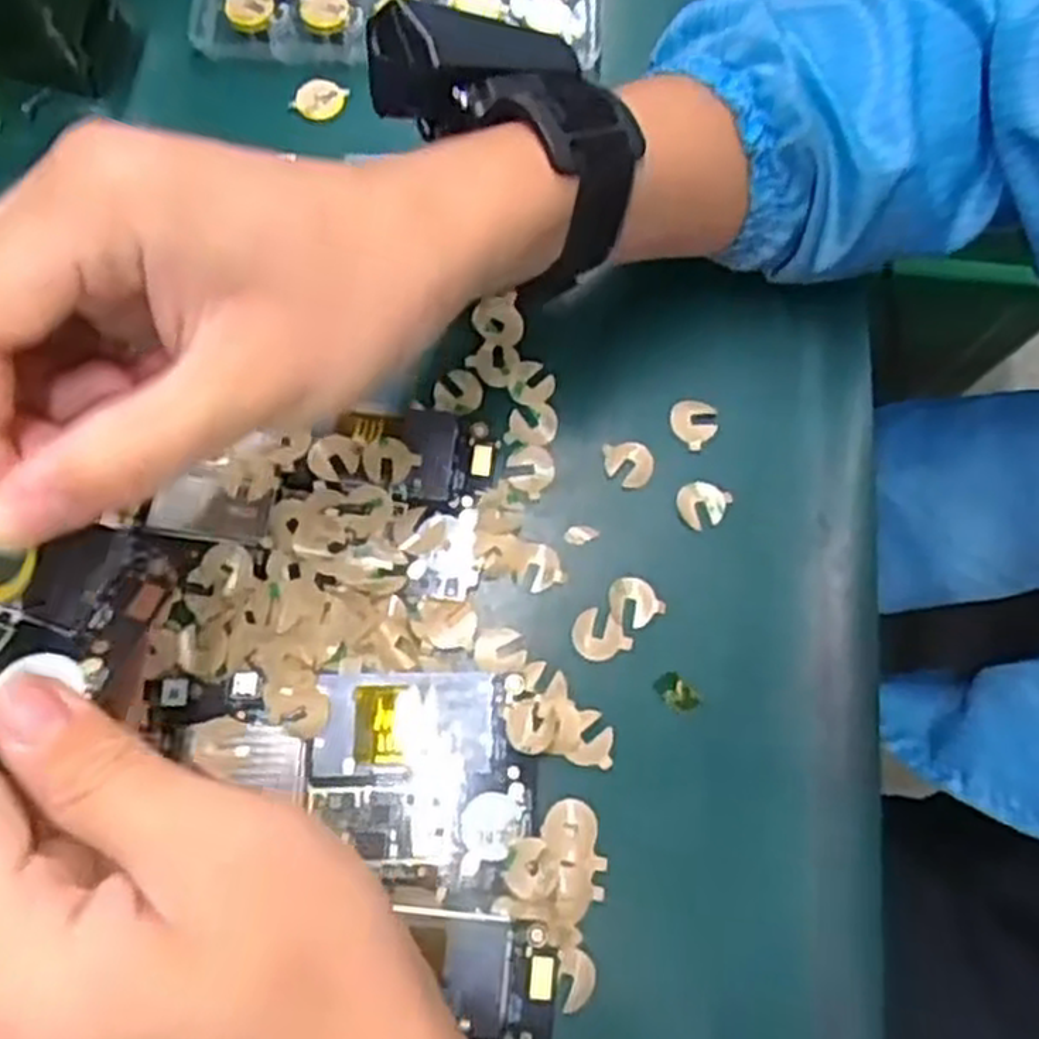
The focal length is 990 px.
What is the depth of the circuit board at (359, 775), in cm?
31.8
